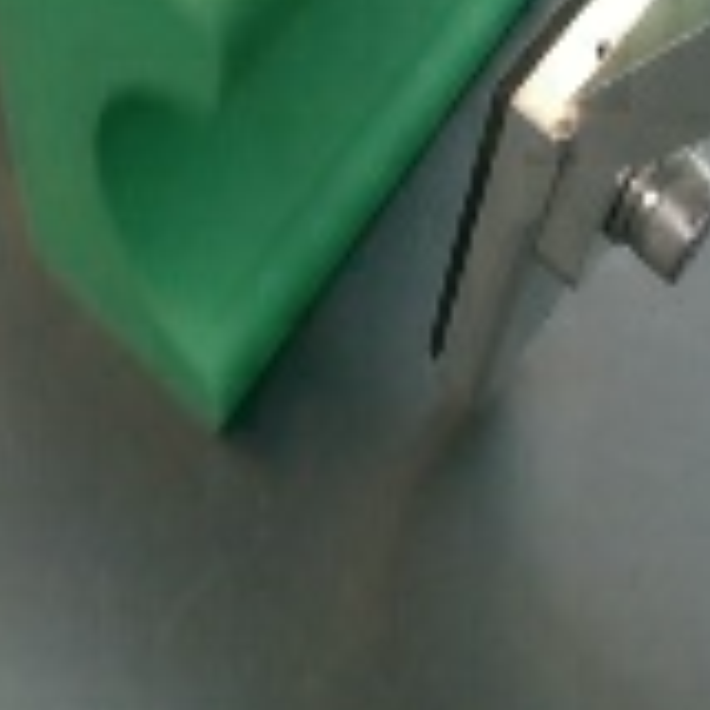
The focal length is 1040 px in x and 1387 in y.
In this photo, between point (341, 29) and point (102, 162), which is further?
point (341, 29)

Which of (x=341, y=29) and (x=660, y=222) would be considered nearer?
(x=660, y=222)

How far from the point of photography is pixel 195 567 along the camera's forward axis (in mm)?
131

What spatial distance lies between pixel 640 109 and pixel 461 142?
0.201ft

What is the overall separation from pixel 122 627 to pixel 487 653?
0.146 ft

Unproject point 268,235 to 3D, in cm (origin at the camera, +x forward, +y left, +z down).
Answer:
(13.8, 1.2, -1.2)

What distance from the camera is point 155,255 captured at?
0.423 ft

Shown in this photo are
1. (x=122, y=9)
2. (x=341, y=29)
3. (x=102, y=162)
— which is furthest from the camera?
(x=341, y=29)

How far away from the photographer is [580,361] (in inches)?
5.91

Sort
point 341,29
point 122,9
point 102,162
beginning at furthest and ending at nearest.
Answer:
point 341,29 → point 102,162 → point 122,9

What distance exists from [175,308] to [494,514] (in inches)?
1.80

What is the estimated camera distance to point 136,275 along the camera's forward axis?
0.419 feet

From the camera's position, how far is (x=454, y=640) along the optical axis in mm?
132

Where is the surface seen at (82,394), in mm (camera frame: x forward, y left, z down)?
(139, 37, 4)

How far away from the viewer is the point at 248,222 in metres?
0.14

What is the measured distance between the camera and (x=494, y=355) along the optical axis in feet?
0.44

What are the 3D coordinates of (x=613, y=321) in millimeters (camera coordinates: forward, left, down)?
(153, -36, -4)

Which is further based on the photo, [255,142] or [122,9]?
[255,142]

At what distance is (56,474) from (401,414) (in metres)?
0.05

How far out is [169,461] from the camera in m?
0.14

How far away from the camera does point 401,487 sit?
5.49 inches
